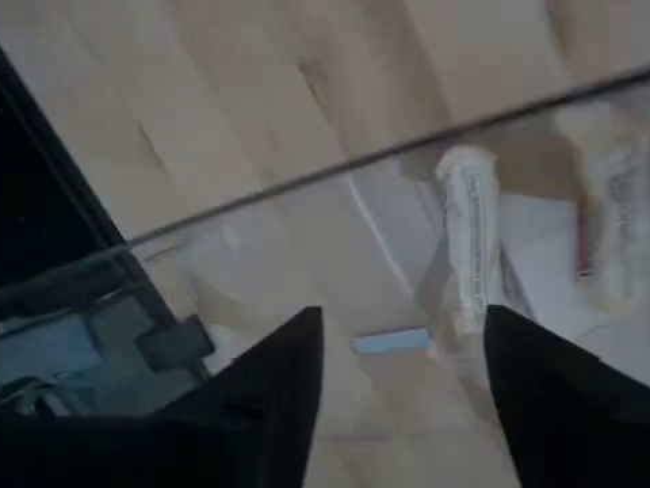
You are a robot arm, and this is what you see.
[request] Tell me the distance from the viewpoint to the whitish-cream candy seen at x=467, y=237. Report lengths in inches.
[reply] ~6.5 in.
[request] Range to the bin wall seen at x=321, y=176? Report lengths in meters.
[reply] ~0.205 m.
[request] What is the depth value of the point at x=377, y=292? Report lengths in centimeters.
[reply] ~21.4 cm.
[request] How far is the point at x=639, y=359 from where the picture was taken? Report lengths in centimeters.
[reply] ~17.8 cm.
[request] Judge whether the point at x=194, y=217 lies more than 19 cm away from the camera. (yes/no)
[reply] Yes.
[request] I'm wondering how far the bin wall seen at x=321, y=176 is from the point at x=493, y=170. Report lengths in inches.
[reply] ~3.0 in.
